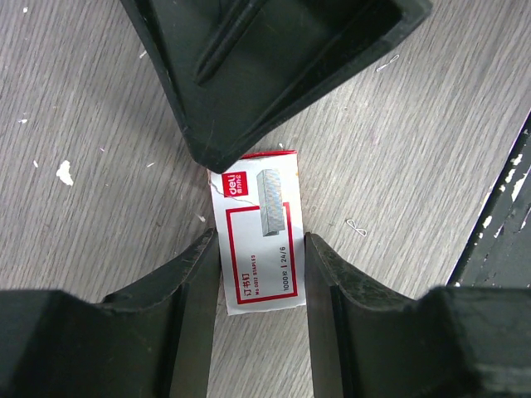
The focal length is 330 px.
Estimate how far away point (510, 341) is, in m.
0.032
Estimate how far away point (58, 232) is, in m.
0.146
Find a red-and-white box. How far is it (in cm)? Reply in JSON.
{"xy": [257, 194], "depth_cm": 13.5}
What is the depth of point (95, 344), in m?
0.038
